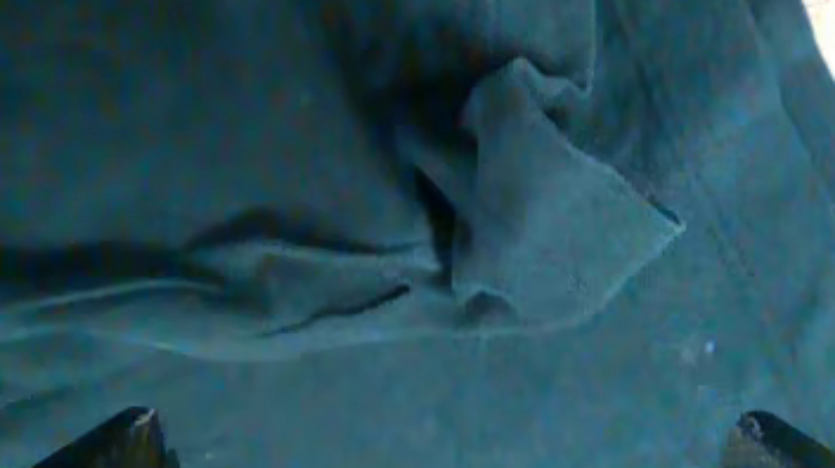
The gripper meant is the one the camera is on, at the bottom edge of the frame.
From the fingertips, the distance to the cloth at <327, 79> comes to 101 mm.
